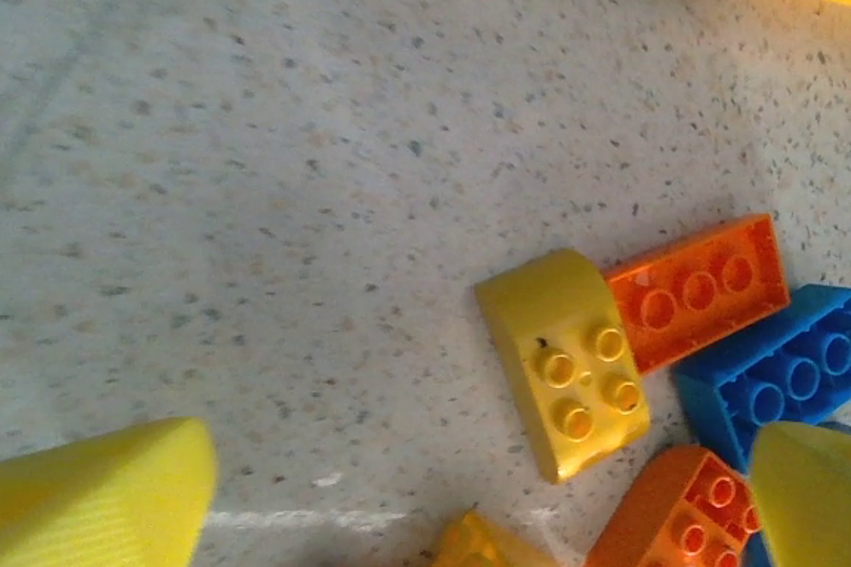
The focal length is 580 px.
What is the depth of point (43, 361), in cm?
13.1
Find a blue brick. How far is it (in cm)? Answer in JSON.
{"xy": [795, 364], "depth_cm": 17.6}
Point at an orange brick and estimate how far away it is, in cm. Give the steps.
Location: (711, 283)
Opposite edges: (684, 240), (721, 338)
Size in pixels = √((721 - 684)² + (338 - 240)²) = 105 px
Actual size ≈ 3.3 cm
Distance = focal length × actual size / size in pixels = 580 × 3.3 / 105 = 18.2 cm
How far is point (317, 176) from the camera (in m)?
0.150
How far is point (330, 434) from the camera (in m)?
0.153
